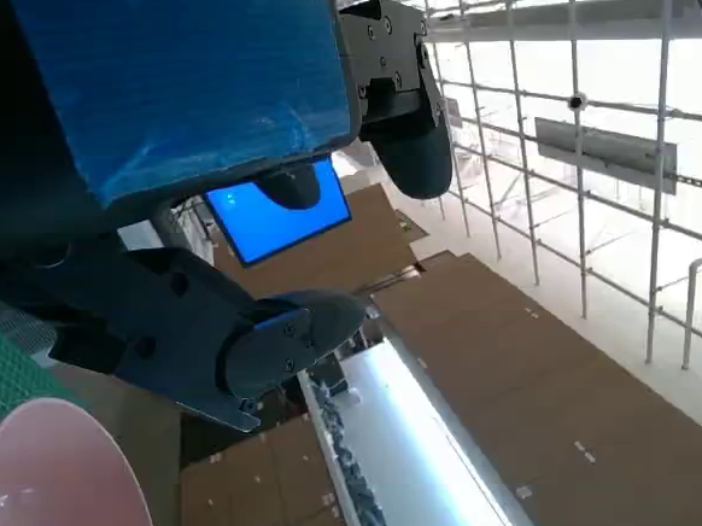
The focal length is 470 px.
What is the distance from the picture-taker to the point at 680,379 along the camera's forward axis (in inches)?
111.75

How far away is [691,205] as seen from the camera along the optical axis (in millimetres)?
2761

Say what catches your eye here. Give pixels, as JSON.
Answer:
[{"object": "bowl", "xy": [37, 490]}]

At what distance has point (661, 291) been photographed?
3.129 m

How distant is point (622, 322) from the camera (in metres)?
3.356

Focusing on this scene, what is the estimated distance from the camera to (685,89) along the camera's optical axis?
2537 mm

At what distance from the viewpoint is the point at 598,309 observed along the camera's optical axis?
3.517m

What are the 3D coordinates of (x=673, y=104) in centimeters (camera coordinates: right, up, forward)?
(182.3, 89.7, 262.8)

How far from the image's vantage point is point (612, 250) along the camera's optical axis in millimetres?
3430

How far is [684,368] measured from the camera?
2.885 meters
